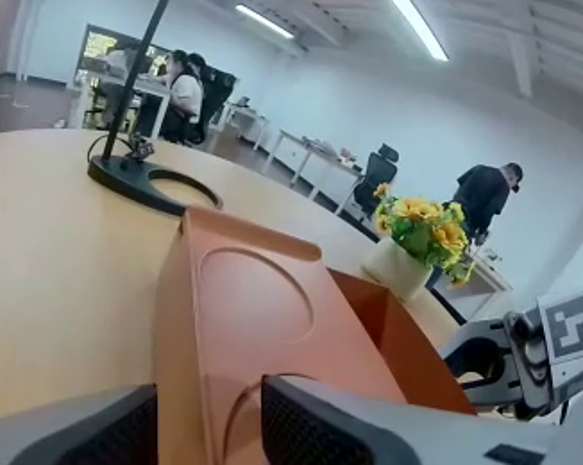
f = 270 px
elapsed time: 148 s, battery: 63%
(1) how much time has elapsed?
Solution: 148 seconds
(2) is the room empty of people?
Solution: no, there are a few people in the background.
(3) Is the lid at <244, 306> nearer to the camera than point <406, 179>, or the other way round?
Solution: the lid at <244, 306>
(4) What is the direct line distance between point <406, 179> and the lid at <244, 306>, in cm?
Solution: about 368.2 centimeters
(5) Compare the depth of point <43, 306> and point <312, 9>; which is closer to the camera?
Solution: point <43, 306>
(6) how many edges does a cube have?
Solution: 12 edges
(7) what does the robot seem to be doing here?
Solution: opening or closing a box
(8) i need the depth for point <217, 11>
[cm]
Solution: about 366.7 centimeters
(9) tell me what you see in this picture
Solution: a robot gripper is close to an orange-brown box on a round wooden table, with yellow flowers in a white pot and a few people in the office behind.
